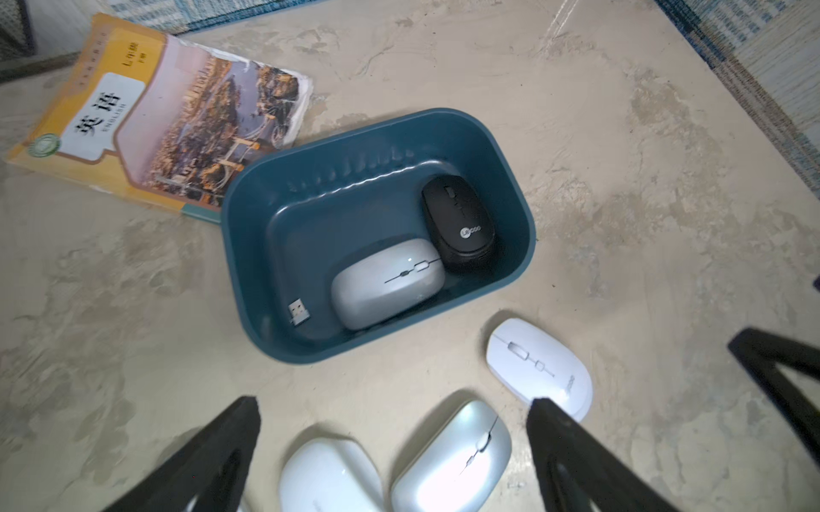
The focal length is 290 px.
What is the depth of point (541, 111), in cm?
34.6
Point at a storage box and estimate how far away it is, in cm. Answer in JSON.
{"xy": [511, 176], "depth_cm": 25.3}
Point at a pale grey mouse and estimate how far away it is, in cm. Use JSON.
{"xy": [385, 283], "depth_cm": 25.3}
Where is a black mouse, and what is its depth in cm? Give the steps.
Pixel: (456, 221)
Edge pixels: (442, 176), (475, 267)
Span in the image = √((475 − 442)² + (267 − 176)²) = 97 px
True span ≈ 9.4 cm
Distance from the camera = focal length × true span ÷ span in the image = 290 × 9.4 ÷ 97 = 28.1 cm
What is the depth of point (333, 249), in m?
0.281
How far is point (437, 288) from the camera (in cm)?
26.4
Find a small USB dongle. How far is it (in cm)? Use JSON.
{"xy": [300, 312], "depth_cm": 26.2}
